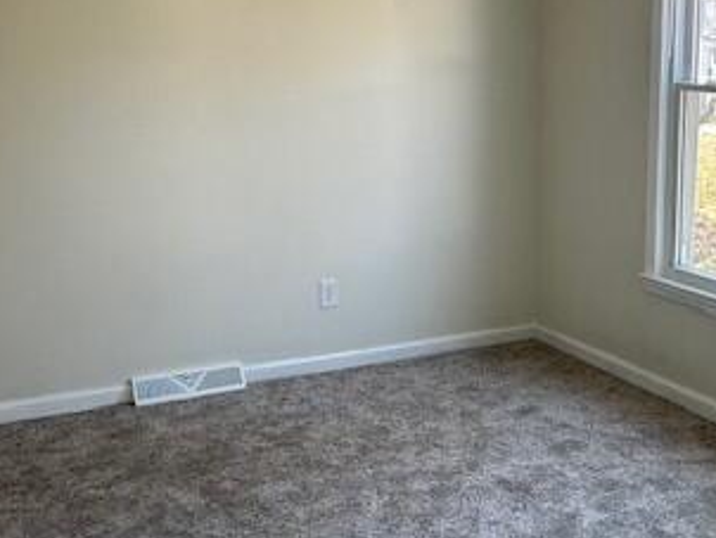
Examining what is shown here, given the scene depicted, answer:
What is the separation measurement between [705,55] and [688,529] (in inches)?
67.9

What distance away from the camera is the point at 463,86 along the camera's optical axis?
4750 millimetres

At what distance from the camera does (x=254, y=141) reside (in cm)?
443

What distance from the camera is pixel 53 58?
4059mm

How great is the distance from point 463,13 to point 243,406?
190 cm

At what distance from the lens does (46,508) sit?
138 inches

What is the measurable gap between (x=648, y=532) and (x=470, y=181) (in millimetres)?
2031

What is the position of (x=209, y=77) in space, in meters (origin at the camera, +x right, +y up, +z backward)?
(-0.58, 0.75, -4.30)

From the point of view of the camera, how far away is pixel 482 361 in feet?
15.7

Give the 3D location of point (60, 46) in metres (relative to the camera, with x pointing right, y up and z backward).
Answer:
(-1.10, 0.82, -4.06)

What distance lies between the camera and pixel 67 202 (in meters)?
4.19

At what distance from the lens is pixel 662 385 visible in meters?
4.29

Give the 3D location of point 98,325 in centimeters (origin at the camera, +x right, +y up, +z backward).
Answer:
(-101, -22, -433)

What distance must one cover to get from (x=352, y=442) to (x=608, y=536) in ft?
3.51

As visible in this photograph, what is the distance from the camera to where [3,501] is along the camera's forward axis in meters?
3.57

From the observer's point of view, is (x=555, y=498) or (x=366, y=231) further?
(x=366, y=231)

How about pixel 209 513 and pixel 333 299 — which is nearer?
pixel 209 513

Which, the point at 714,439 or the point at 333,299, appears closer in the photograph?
the point at 714,439

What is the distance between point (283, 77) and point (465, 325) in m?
1.42

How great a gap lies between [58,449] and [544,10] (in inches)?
107

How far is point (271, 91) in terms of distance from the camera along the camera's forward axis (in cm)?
441
